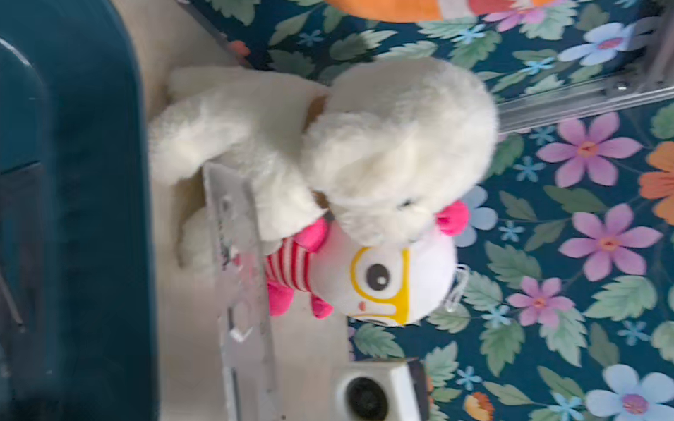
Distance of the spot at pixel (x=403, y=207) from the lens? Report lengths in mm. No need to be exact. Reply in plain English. From where the picture was taken, the spot at pixel (x=403, y=207) is about 319 millimeters away.
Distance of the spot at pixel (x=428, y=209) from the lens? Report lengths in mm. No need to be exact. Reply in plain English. From where the picture was taken, the spot at pixel (x=428, y=209) is about 324 millimeters away.
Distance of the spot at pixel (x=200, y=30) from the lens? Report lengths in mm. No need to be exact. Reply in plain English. From where the picture was taken, the spot at pixel (x=200, y=30) is about 440 millimeters away.
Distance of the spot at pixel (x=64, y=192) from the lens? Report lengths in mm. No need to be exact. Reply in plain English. From where the picture was taken, the spot at pixel (x=64, y=192) is about 239 millimeters away.
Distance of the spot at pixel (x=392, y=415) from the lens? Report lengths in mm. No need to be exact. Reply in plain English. From where the picture was taken, the spot at pixel (x=392, y=415) is about 203 millimeters away.
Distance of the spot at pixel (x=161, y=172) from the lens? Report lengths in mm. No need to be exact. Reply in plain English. From where the picture was taken, the spot at pixel (x=161, y=172) is about 333 millimeters away.
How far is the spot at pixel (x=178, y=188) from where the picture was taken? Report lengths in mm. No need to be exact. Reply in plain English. The spot at pixel (x=178, y=188) is at a depth of 363 millimeters.
